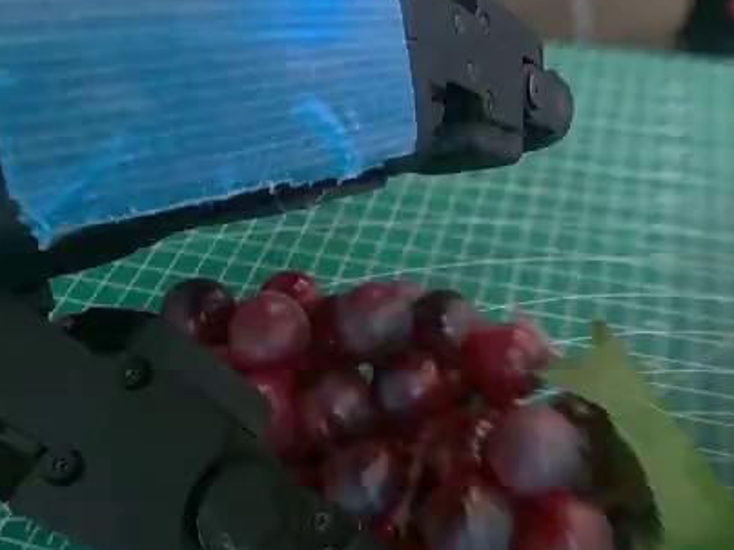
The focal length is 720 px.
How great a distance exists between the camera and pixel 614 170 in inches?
10.50

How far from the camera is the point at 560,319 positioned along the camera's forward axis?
0.718 feet

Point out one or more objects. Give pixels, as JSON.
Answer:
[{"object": "grapes", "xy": [432, 456]}]

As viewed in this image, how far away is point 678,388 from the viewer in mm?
195

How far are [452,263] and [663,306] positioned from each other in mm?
70

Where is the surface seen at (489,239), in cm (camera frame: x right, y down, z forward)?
(4.3, -1.2, 24.7)

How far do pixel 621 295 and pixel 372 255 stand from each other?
0.275 ft

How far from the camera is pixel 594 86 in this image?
30.9 centimetres

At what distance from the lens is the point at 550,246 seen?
0.241 m

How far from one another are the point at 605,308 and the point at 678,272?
0.099 feet

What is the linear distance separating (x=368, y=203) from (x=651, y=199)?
103 millimetres

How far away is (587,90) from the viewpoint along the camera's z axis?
0.307m

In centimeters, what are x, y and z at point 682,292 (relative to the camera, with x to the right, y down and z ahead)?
(10.1, 0.5, 22.1)

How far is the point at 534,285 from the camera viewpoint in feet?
0.755

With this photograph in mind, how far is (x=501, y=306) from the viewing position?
0.225m
